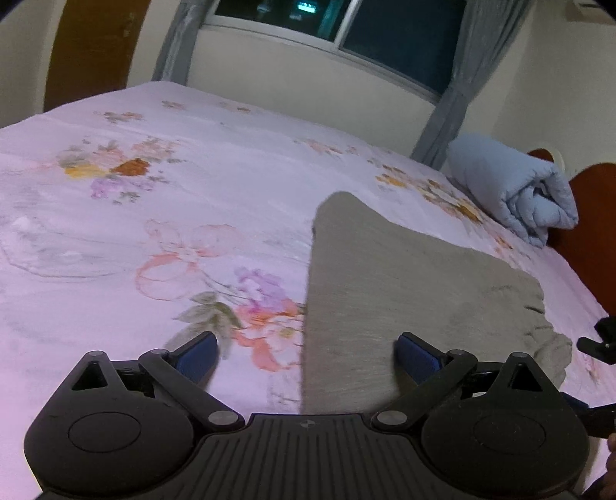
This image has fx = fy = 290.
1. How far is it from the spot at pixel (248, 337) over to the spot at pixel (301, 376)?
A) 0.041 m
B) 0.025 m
A) 0.041 m
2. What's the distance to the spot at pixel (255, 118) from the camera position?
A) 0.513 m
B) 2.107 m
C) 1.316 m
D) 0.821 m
D) 0.821 m
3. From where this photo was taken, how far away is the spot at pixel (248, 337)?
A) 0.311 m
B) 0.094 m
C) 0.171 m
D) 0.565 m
C) 0.171 m
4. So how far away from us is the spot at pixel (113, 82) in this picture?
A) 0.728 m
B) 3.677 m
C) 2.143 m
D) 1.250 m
D) 1.250 m
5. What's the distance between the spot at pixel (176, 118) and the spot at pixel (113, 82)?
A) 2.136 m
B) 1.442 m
B) 1.442 m
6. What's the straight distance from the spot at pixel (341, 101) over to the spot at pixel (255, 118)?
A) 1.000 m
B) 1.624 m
A) 1.000 m
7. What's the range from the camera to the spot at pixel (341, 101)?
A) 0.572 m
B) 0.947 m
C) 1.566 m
C) 1.566 m
